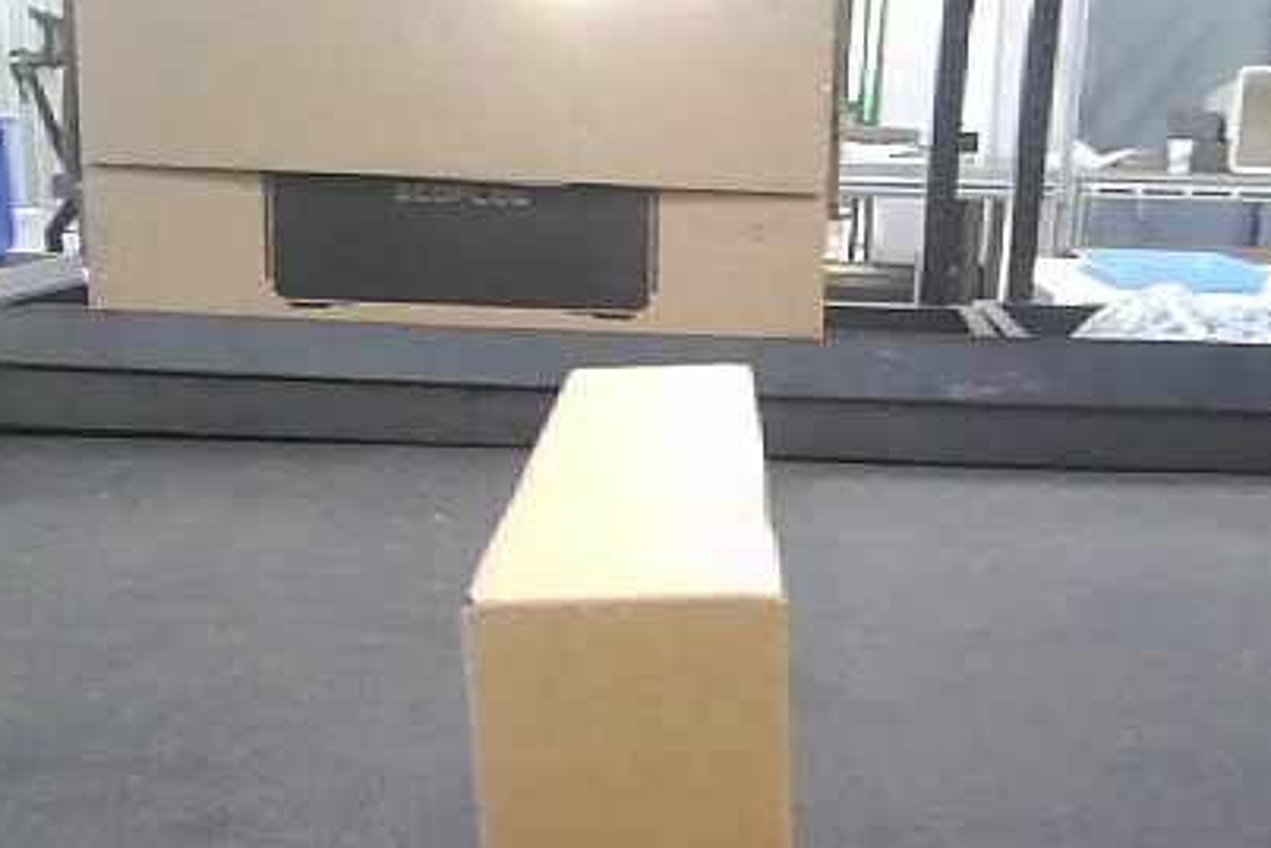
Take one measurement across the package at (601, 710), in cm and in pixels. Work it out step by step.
Physical span ≈ 4.8 cm
Endpoints: (470, 715), (785, 704)
Span in the image = sqrt((785 - 470)^2 + (715 - 704)^2) = 315 px
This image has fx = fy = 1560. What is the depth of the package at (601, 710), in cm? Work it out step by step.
Distance = focal length * physical span / span in the image = 1560 * 4.8 / 315 = 23.8 cm
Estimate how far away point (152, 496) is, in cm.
86.3
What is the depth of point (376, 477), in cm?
91.7
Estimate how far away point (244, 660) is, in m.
0.627
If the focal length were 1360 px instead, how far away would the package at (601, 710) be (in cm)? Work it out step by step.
Distance = focal length * physical span / span in the image = 1360 * 4.8 / 315 = 20.7 cm
